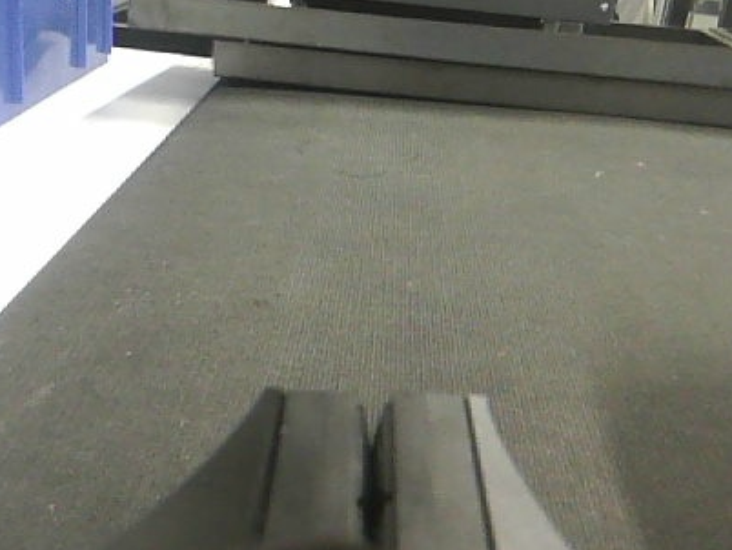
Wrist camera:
Q1. Tell me which of the point at (388,104) and the point at (467,437) sits nearer to the lens. Reply in plain English.
A1. The point at (467,437) is nearer the lens.

Q2. Estimate, in the real 3D scene, the distance from the point at (725,509) to the point at (55,55). Answer in m. Reply in plain English.
A2. Just about 0.739 m.

Q3. Give me the range from the camera to the point at (210,516). Answer in m. Reply in plain English.
A3. 0.085 m, roughly.

Q4. How far from the camera would you say the point at (55,55) is, in m? Reply in plain English.
A4. 0.862 m or so.

Q5. Distance between the point at (257,529) and the point at (467,437) please
Answer in m. Reply in plain English.
A5. I get 0.030 m.

Q6. When you look at this photo, can you tell me which of the two, the point at (257,529) or the point at (183,468), is positioned farther away from the camera that took it? Reply in plain English.
A6. The point at (183,468), it's more distant.

